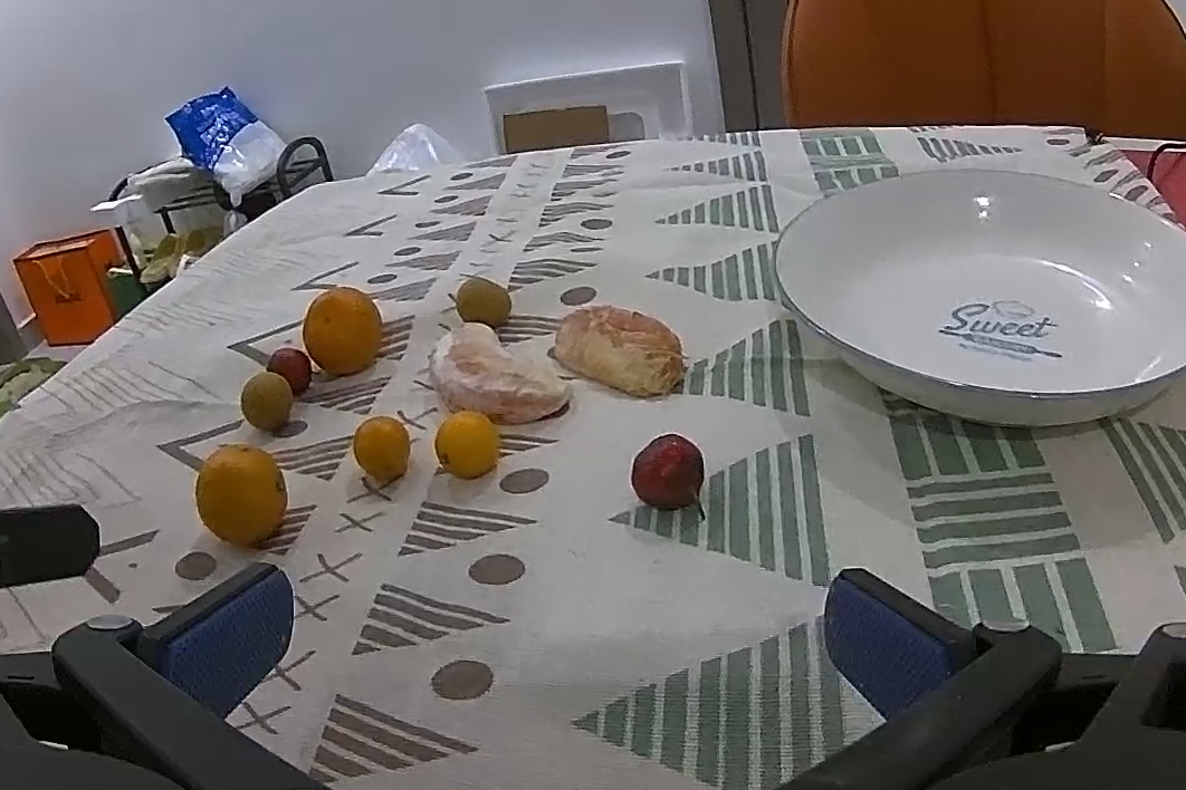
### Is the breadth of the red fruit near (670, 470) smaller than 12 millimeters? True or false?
False.

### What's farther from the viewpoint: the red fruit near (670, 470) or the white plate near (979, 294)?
It would be the white plate.

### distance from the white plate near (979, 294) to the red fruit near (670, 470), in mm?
They're about 191 millimeters apart.

